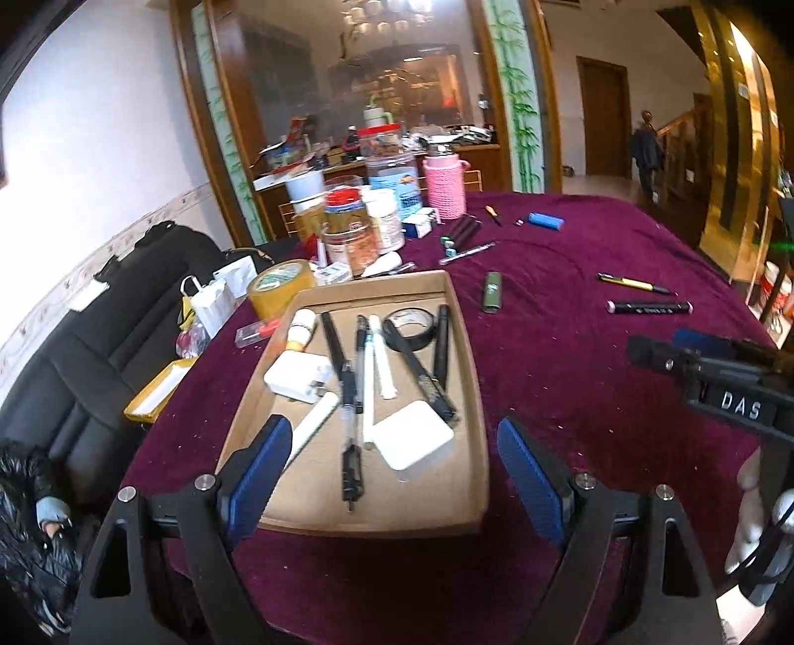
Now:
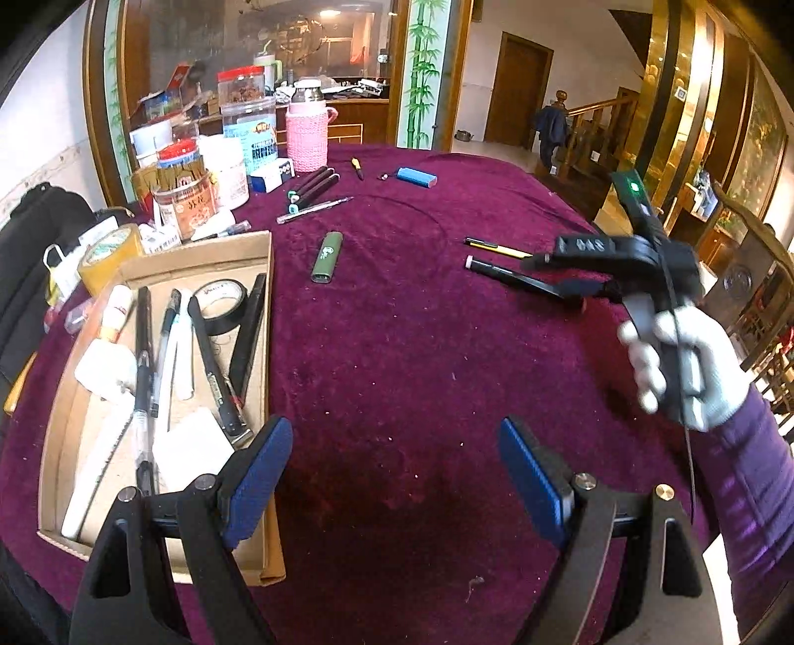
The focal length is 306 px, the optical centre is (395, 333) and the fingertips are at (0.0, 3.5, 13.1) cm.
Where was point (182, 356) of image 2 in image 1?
[381, 366]
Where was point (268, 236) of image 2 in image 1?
[445, 275]
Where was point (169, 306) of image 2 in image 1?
[360, 328]
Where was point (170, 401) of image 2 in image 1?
[374, 400]
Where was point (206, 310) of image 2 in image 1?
[398, 332]
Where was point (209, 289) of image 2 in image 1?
[398, 315]
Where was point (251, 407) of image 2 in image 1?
[455, 403]
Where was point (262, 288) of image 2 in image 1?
[446, 315]
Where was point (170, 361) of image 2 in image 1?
[370, 370]
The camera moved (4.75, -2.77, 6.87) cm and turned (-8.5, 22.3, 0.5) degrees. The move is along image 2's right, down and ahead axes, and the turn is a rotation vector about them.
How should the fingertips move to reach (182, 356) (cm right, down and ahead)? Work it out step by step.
Same point in image 1: (381, 366)
Lens distortion: too large to triangulate
Depth by eye ≈ 20.1 cm
Right of the camera ≈ -17.1 cm
Down from the camera ≈ 1.9 cm
Offset = (right, down, depth) − fingertips = (-17.1, 1.9, 20.1) − (0.0, 3.5, 13.1) = (-17.1, -1.6, 7.0) cm
Would closing now pinch that exact spot? no
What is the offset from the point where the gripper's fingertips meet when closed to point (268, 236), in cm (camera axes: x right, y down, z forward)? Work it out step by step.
Same point in image 1: (445, 275)
Lens distortion: too large to triangulate
Depth by eye ≈ 28.2 cm
Right of the camera ≈ -13.0 cm
Down from the camera ≈ -9.9 cm
Offset = (right, down, depth) − fingertips = (-13.0, -9.9, 28.2) − (0.0, 3.5, 13.1) = (-13.0, -13.4, 15.1) cm
Would closing now pinch that exact spot? no
